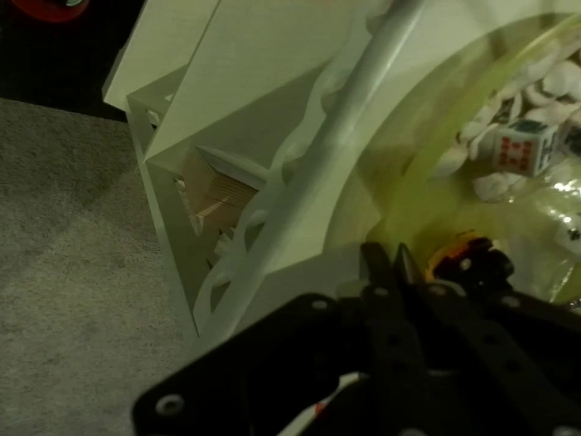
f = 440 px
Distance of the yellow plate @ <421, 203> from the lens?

16.3 centimeters

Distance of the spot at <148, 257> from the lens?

146.1 centimeters

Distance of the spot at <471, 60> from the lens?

15.2 centimeters

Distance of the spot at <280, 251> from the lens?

16.3 centimeters

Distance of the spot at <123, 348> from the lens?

160.5 centimeters

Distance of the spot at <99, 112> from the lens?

81.0 centimeters

